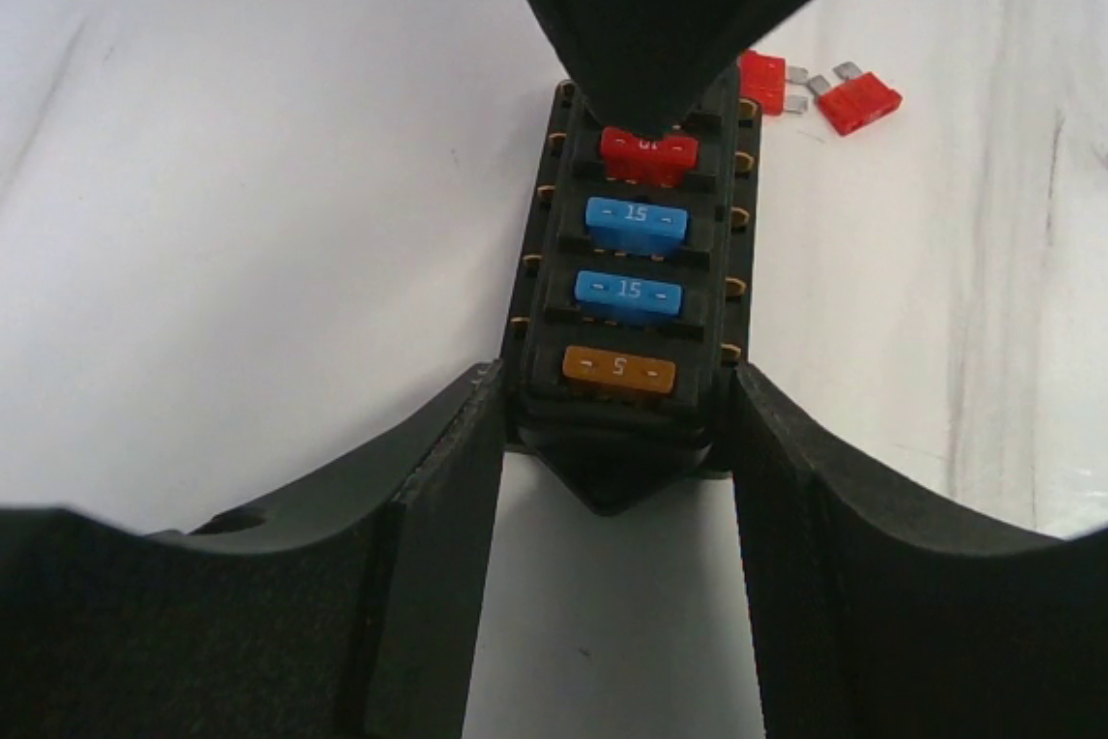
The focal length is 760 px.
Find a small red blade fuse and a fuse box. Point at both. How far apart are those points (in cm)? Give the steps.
Small red blade fuse: pixel (764, 72), depth ≈ 19.6 cm
Fuse box: pixel (627, 333), depth ≈ 13.6 cm
Gap in the image plane ≈ 7.3 cm
Depth gap = 19.6 - 13.6 = 6.0 cm
Distance = √(gap in the image plane² + depth gap²) = √(7.3² + 6.0²) = 9.4 cm
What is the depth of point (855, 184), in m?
0.188
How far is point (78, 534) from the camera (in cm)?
3.6
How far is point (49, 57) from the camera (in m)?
0.202
